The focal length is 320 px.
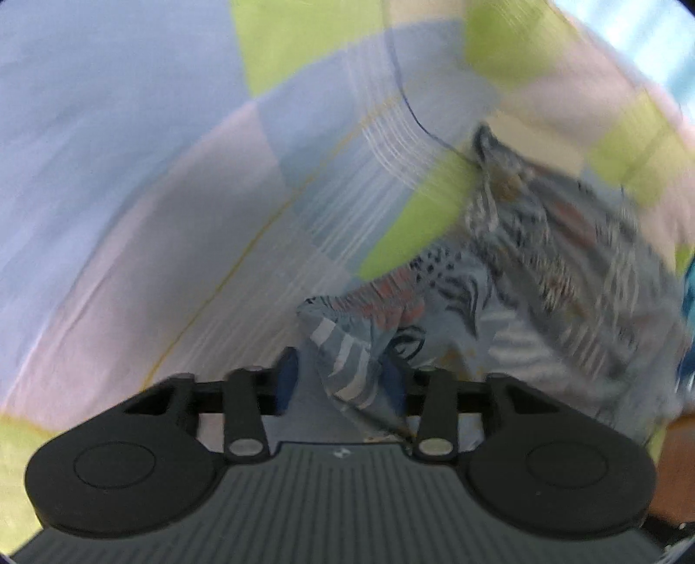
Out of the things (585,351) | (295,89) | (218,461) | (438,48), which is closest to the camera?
(218,461)

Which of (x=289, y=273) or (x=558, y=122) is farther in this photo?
(x=558, y=122)

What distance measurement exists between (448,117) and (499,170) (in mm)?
72

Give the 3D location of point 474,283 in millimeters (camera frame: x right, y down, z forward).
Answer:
(91, 4, 212)

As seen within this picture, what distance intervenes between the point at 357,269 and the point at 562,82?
0.392 m

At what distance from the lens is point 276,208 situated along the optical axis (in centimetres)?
18.7

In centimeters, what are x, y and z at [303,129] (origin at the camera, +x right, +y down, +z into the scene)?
(-2.4, -9.1, 18.3)

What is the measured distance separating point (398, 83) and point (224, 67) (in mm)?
180

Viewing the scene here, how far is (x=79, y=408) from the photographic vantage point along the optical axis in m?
0.134

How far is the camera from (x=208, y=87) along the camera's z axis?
4.81 inches

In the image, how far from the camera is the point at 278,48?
0.467ft

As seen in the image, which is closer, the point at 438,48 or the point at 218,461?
the point at 218,461

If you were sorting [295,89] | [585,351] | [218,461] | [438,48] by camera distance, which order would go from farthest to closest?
[438,48]
[585,351]
[295,89]
[218,461]

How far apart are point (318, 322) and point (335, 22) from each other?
193 mm

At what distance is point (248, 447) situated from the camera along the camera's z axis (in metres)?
0.059

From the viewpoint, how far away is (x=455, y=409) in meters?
0.075

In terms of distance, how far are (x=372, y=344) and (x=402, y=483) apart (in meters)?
0.121

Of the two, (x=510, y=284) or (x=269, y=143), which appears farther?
(x=510, y=284)

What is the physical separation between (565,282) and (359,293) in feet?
0.586

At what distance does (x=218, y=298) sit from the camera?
0.583 feet

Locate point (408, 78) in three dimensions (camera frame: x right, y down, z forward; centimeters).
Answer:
(6.1, -18.5, 25.6)

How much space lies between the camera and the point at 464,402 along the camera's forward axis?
0.280ft

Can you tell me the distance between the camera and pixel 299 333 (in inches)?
7.40
